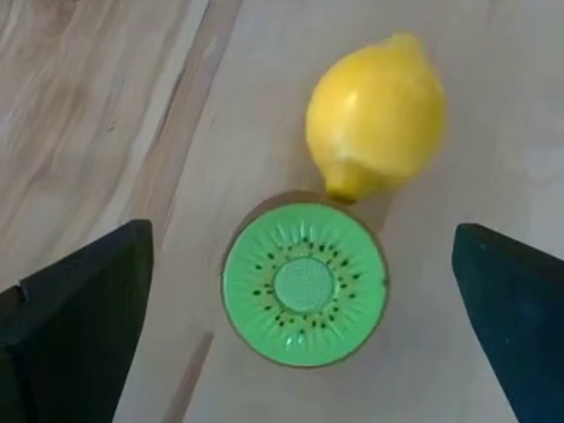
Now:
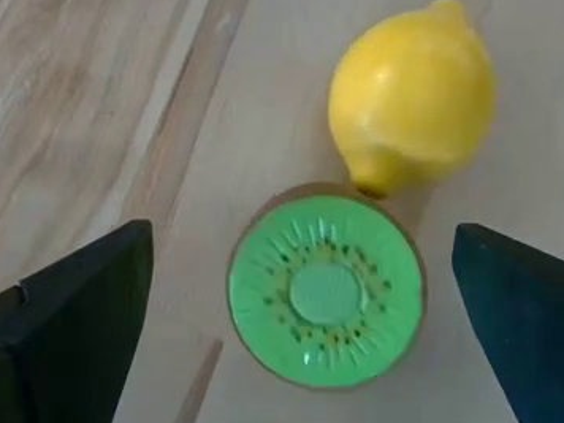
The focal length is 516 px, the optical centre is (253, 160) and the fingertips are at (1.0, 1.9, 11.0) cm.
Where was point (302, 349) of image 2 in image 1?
[285, 334]
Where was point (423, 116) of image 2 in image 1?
[386, 136]
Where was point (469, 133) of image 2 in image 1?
[424, 150]
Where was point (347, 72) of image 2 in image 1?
[321, 97]
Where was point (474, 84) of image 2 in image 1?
[428, 110]
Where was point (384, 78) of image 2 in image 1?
[353, 103]
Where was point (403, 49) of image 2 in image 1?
[368, 79]
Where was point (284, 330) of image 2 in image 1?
[270, 317]
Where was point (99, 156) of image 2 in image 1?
[100, 166]
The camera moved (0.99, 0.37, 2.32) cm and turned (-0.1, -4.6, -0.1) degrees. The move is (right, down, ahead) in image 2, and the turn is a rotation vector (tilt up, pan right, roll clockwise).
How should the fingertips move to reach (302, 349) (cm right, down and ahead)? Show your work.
Match in image 1: (285, 334)
Lens distortion: small
Without the rotation = (285, 334) rotated by (0.1, 4.6, 0.1) degrees = (327, 335)
Parallax in x = 327 − 302 = 25 px
Pixels from centre = 327 − 253 = 74 px
Depth = (focal length × move right − pixels from centre × move ahead) / parallax = (516 × 0.99 − 74 × 2.32) / 25 = (510.84 − 171.68) / 25 = 339.16 / 25 = 13.6 cm
Right of the camera = (x − centre x) × depth / focal length = (302 − 253) × 13.6 / 516 = 1.3 cm
Down from the camera = (y − centre y) × depth / focal length = (349 − 160) × 13.6 / 516 = 5.0 cm
Offset = (right, down, depth) − fingertips = (1.3, 5.0, 13.6) − (1.0, 1.9, 11.0) = (0.3, 3.1, 2.6) cm
Is that point where the fingertips would close? no
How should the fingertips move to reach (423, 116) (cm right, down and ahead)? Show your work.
Match in image 1: (386, 136)
Lens distortion: small
Without the rotation = (386, 136) rotated by (0.1, 4.6, 0.1) degrees = (431, 135)
Parallax in y = 135 − 116 = 19 px
Pixels from centre = 135 − 160 = -25 px
Depth = (focal length × move down − pixels from centre × move ahead) / parallax = (516 × 0.37 − (-25) × 2.32) / 19 = (190.92 − (-58)) / 19 = 248.92 / 19 = 13.1 cm
Right of the camera = (x − centre x) × depth / focal length = (423 − 253) × 13.1 / 516 = 4.3 cm
Down from the camera = (y − centre y) × depth / focal length = (116 − 160) × 13.1 / 516 = -1.1 cm
Offset = (right, down, depth) − fingertips = (4.3, -1.1, 13.1) − (1.0, 1.9, 11.0) = (3.3, -3.0, 2.1) cm
Is that point where the fingertips would close? no
